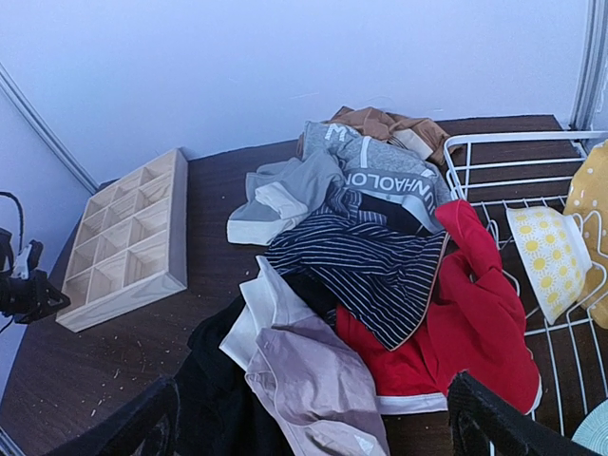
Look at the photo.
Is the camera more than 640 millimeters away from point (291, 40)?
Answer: No
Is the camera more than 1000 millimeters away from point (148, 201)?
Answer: No
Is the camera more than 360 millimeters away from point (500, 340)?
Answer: No
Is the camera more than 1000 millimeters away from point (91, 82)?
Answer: No
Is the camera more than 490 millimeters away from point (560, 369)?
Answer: No
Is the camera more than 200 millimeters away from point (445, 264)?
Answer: Yes
